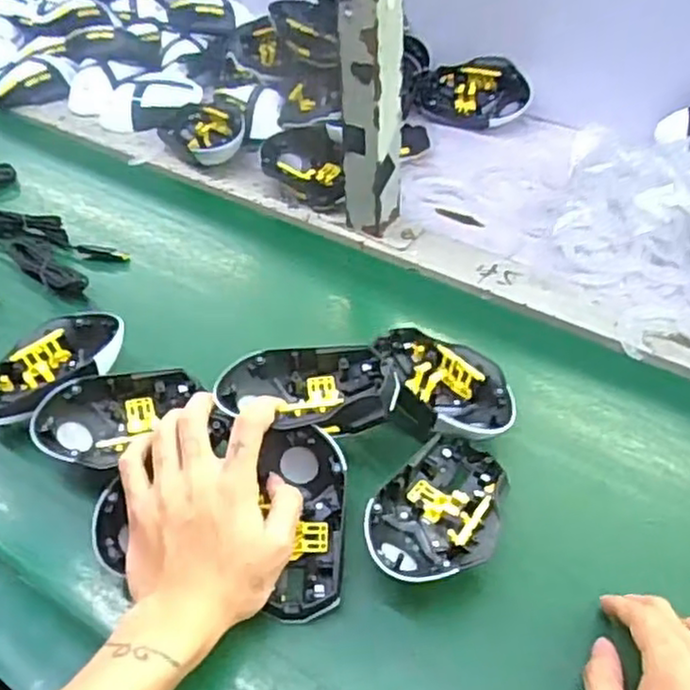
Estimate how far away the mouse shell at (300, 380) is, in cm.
49.6
